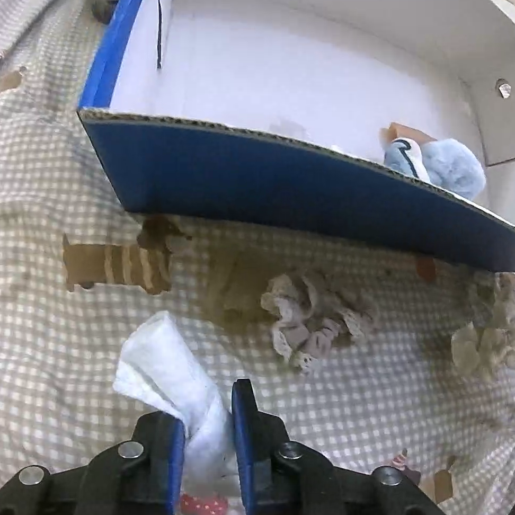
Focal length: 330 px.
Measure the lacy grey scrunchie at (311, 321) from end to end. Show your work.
Actual size: about 5.0 cm
Endpoints: (287, 272), (332, 347)
Apparent size = sqrt((332 - 287)^2 + (347 - 272)^2) = 87 px
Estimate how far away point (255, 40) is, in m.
0.196
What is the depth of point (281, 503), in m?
0.065
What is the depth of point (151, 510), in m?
0.066
